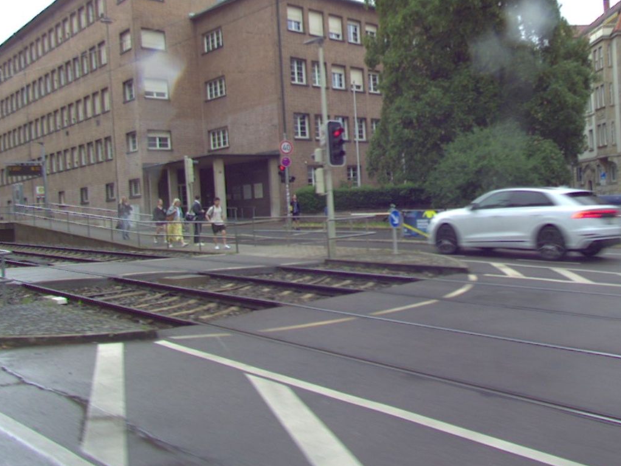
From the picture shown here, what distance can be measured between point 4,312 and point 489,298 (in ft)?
21.8

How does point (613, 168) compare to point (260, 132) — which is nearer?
point (260, 132)

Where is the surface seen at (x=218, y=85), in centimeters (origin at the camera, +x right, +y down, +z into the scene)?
(-626, -1001, 4292)

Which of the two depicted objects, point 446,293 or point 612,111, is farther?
point 612,111

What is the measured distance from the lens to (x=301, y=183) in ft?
126

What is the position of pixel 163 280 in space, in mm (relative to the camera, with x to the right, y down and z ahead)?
(-2982, 951, 13075)

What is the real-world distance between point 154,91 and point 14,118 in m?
27.1

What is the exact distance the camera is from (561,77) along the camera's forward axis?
23.8 m

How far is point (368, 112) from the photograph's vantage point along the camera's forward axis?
139 feet

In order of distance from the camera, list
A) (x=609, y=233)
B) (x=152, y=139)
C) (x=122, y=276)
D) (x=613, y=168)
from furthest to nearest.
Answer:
(x=613, y=168), (x=152, y=139), (x=122, y=276), (x=609, y=233)

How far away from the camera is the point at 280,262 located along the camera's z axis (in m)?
14.7

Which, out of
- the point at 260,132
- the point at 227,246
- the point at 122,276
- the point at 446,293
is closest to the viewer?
the point at 446,293

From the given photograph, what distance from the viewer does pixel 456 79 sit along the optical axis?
24.5m

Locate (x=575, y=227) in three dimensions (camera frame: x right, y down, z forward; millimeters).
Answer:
(5605, -92, 12291)

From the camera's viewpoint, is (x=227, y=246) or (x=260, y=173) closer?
(x=227, y=246)

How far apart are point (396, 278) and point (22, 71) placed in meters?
57.9

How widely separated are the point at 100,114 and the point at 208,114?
334 inches

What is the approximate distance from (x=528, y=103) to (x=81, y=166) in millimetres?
37176

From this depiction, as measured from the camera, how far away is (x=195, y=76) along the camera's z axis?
44112 millimetres

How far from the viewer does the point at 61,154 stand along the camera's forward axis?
2138 inches

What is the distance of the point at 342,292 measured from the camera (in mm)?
10376

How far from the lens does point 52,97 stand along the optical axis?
178 ft

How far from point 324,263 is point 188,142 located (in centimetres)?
3170
